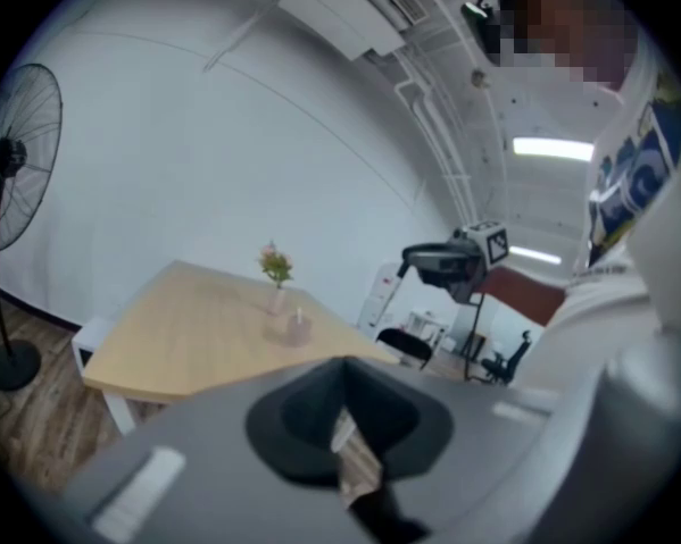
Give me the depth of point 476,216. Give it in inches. Its depth is about 92 in.
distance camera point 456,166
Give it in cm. About 164 cm.
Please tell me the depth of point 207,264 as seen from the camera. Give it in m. About 0.98 m from the camera.
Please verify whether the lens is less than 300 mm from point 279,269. no
